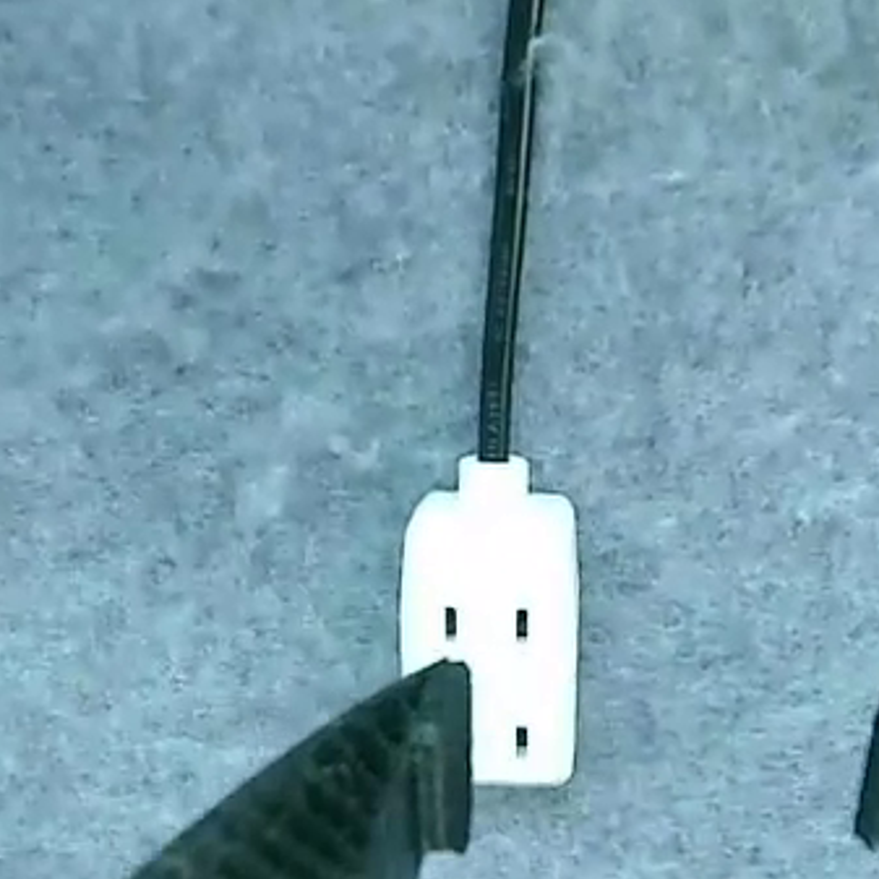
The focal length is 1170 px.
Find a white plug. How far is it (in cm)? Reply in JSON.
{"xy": [489, 590], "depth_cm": 19.9}
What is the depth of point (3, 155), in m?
0.193
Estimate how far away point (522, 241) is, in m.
0.191
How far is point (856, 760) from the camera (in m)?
0.223
